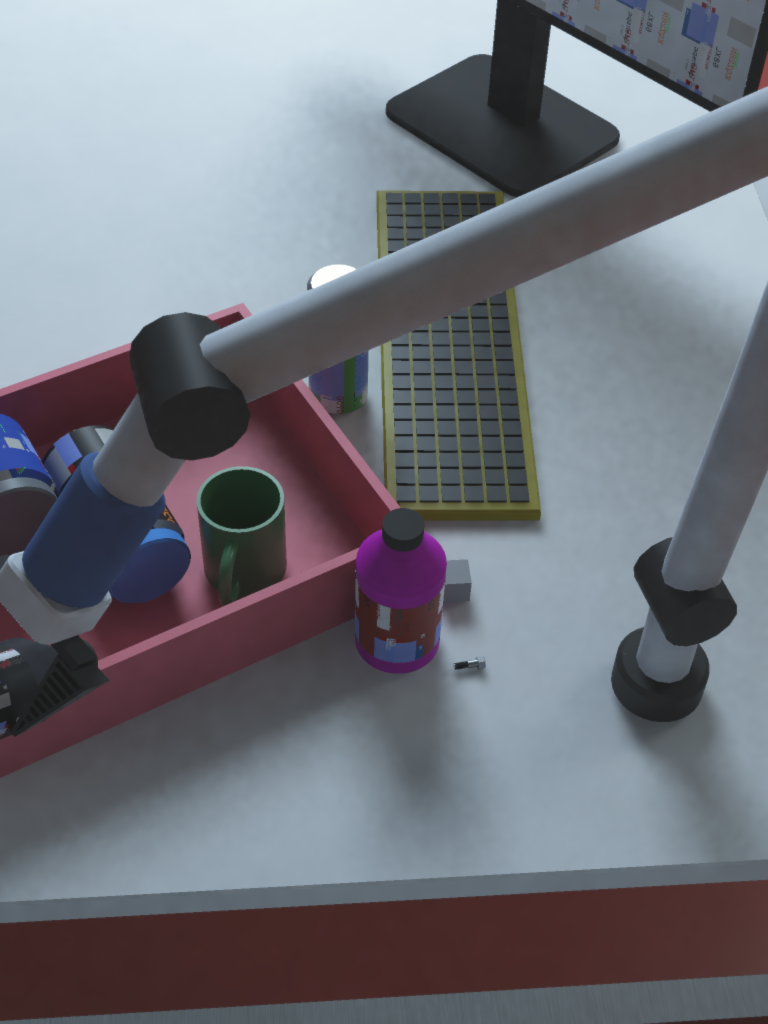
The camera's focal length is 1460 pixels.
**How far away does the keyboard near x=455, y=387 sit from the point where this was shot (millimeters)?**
The keyboard near x=455, y=387 sits about 1311mm away.

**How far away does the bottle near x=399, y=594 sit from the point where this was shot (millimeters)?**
The bottle near x=399, y=594 sits about 1051mm away.

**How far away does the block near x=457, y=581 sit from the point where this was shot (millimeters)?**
The block near x=457, y=581 sits about 1156mm away.

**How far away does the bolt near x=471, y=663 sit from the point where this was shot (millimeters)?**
The bolt near x=471, y=663 sits about 1125mm away.

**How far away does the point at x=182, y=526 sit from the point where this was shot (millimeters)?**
The point at x=182, y=526 sits about 1212mm away.

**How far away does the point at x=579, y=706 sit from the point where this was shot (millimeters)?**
The point at x=579, y=706 sits about 1111mm away.

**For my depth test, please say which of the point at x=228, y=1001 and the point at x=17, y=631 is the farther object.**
I'd go with the point at x=228, y=1001.

